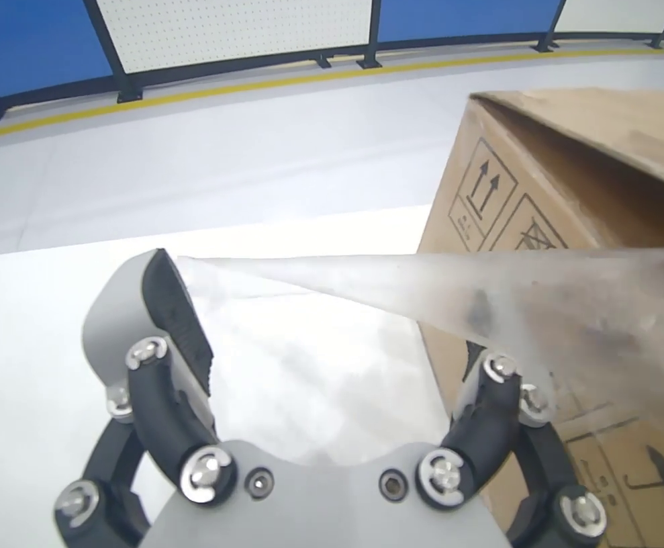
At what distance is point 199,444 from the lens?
6.9cm

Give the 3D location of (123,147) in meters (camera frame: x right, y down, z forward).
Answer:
(-0.990, -0.601, 1.437)

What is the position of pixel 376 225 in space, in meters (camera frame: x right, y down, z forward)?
(0.045, -0.048, 0.319)

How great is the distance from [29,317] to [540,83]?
2.49 metres

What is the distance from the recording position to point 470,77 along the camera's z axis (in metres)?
1.87

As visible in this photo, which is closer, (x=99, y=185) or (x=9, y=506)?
(x=9, y=506)

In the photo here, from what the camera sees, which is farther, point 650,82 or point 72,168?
point 650,82

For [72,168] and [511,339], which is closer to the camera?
[511,339]

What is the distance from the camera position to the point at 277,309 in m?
0.26

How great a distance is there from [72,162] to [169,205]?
631 mm

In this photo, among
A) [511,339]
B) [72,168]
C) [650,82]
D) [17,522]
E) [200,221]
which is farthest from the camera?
[650,82]

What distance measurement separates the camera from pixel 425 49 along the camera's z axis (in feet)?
6.75

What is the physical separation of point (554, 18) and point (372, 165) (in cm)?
209.4

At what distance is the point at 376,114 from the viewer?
1603 millimetres

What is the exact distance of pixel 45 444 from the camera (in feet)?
0.65

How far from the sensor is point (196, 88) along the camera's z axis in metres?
1.76

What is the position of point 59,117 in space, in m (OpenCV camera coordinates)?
(-1.489, -0.852, 1.593)

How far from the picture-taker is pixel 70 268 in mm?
279

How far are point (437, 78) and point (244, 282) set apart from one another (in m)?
2.10

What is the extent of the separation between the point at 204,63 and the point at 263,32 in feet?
1.24

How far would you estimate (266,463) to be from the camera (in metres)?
0.06

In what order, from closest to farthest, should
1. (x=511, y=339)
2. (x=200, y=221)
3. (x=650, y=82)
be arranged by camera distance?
(x=511, y=339) → (x=200, y=221) → (x=650, y=82)

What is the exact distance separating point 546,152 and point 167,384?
14.8 centimetres
